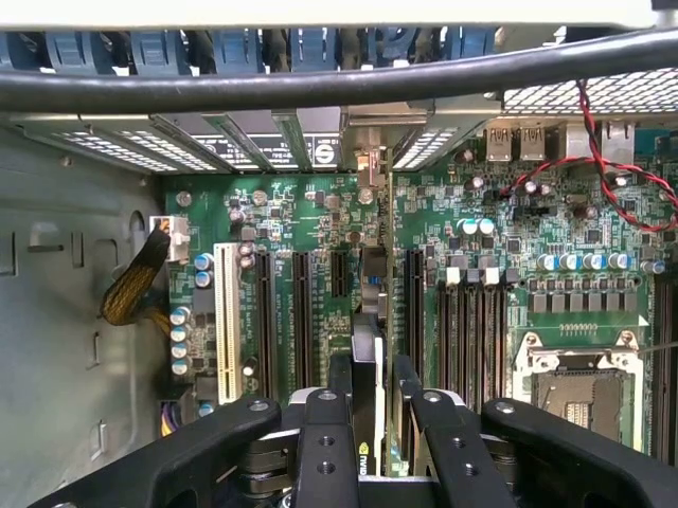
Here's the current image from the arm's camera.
(1) Measure the straight-line distance from point column 571, row 405 to point column 576, row 332. In centimeters, please. A rough figure will do. Reply in plain English.
Solution: That's roughly 4cm.
(2) What's the depth of the motherboard at column 319, row 212 in this frame, in centimeters? A rough figure will do. Reply in plain English.
Solution: Its depth is about 23cm.
(3) What's the depth to point column 52, row 399, in centimeters? A rough figure will do. Reply in plain English.
Solution: 15cm from the camera.
(4) Judging by depth only, is point column 76, row 150 nearer to the viewer than point column 446, row 473? Answer yes or no.
Solution: No
(5) How far into the scene is point column 576, row 332, counting from the camera, in centimeters? A rough figure will do. Reply in plain English.
Solution: Roughly 24cm.
(6) Let me check the distance from point column 52, row 399 to the motherboard at column 319, row 212. In centimeters, please. A rough figure will do. Reply in plain English.
Solution: About 15cm.
